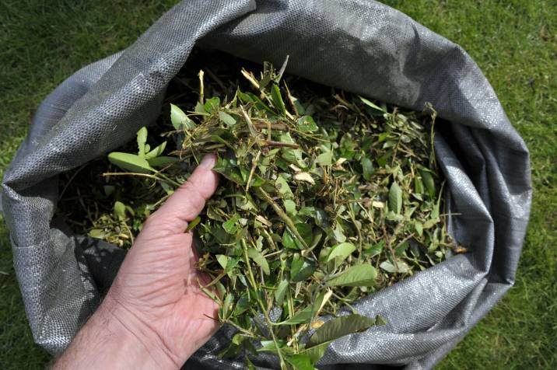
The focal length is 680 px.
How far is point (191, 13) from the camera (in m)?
0.509
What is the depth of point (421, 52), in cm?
56.2
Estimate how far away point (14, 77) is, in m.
0.663
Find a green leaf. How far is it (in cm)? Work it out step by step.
Position in the image: (340, 329)
Edge pixels: (306, 344), (374, 319)
Size in the image = sqrt((374 - 306)^2 + (344 - 319)^2) = 72 px
Actual size ≈ 5.2 cm
Depth = focal length * actual size / size in the image = 680 * 5.2 / 72 = 49.1 cm
